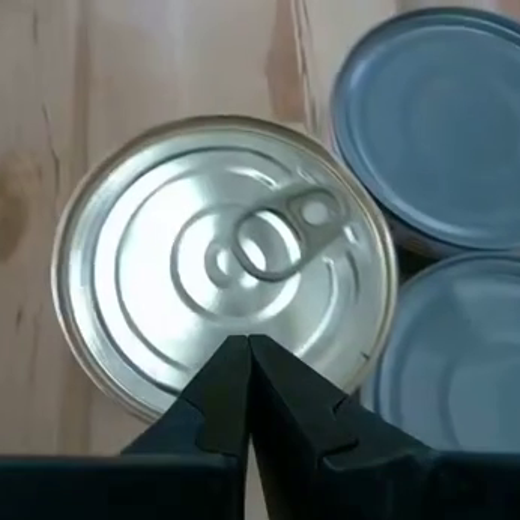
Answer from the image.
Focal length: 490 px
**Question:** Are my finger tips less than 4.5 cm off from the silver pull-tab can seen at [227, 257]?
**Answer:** yes

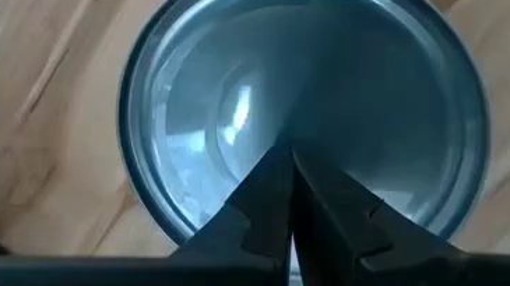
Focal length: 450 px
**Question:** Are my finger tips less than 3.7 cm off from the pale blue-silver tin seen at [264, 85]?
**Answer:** yes

